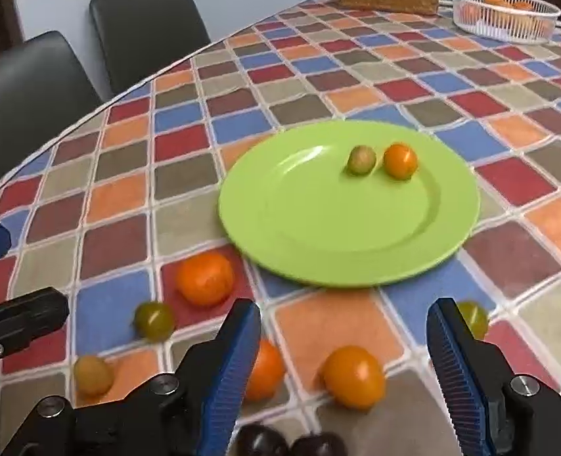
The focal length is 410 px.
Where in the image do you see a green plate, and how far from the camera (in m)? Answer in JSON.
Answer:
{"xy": [312, 232], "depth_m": 0.320}

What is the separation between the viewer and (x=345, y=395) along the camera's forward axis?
0.664ft

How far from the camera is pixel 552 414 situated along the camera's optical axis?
6.2cm

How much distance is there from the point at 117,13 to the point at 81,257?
942 millimetres

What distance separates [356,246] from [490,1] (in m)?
0.80

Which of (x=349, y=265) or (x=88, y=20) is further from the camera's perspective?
(x=88, y=20)

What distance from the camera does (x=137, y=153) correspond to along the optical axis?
45.9 centimetres

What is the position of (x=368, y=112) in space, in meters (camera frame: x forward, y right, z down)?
(0.465, 0.105, -0.139)

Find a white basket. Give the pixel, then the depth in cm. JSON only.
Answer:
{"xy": [506, 13], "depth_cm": 63.9}

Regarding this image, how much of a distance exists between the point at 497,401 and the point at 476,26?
86.8cm

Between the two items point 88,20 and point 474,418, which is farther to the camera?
point 88,20

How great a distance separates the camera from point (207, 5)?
1.34 m

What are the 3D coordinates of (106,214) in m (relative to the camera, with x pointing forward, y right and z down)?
(0.378, -0.174, -0.011)

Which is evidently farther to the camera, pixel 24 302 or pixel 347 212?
pixel 347 212

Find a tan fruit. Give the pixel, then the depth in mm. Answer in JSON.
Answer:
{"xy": [93, 374], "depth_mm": 225}

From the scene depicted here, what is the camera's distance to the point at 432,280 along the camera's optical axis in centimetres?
27.2

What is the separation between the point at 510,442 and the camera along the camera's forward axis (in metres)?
0.06

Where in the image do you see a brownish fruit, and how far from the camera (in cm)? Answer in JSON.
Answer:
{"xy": [361, 161], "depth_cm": 35.1}

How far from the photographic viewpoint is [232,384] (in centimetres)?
9.7

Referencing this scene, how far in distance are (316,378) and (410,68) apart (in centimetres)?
50.7

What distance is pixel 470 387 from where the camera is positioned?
0.258 feet
